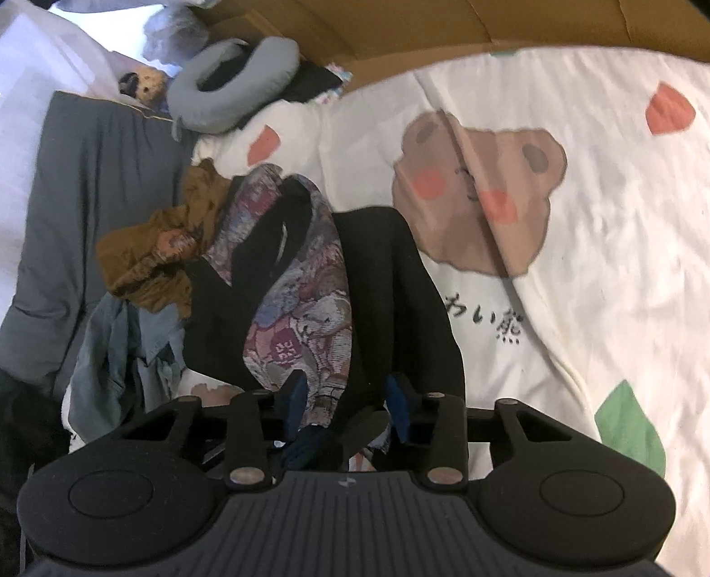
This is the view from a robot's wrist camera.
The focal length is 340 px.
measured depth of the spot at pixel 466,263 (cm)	27.5
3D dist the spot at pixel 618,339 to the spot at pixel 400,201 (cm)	24.8
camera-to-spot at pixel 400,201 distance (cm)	34.3
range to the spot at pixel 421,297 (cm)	24.8
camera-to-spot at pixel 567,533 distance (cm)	3.5
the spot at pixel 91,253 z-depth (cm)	55.1
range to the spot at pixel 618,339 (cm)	17.5
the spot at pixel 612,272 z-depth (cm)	19.2
